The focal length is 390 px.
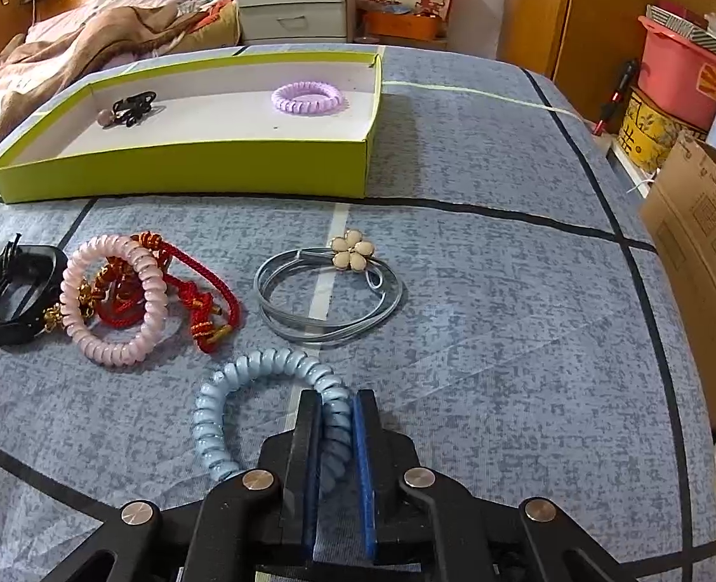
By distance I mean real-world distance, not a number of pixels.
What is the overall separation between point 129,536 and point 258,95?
0.30 metres

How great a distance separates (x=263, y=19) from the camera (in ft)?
3.60

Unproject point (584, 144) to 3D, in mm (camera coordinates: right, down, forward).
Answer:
(175, -113, 249)

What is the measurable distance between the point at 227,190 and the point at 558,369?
17.5cm

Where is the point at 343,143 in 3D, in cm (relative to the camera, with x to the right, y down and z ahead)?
(-0.6, -6.6, 16.7)

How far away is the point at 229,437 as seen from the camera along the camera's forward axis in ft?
0.38

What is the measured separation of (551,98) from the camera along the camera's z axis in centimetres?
30.2

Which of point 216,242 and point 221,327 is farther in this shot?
point 216,242

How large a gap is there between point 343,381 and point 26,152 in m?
0.31

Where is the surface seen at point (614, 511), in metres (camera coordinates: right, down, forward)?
(0.090, 0.074, 0.097)

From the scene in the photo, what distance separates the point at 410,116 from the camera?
10.01 inches

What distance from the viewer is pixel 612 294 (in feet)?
0.52

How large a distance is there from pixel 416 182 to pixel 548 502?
0.17 m

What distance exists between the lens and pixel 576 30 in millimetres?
708

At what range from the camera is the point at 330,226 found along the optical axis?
179mm

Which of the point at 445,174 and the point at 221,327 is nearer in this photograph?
the point at 221,327

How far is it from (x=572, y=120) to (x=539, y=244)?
0.19m

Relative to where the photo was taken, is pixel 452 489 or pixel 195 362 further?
pixel 195 362

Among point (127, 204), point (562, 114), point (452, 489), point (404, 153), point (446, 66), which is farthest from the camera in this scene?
point (446, 66)

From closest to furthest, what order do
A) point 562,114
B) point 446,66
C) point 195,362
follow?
point 195,362
point 562,114
point 446,66

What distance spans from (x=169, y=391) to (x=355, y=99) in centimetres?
23.9

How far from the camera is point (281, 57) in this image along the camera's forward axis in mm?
265

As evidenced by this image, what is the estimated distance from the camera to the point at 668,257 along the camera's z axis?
493 mm
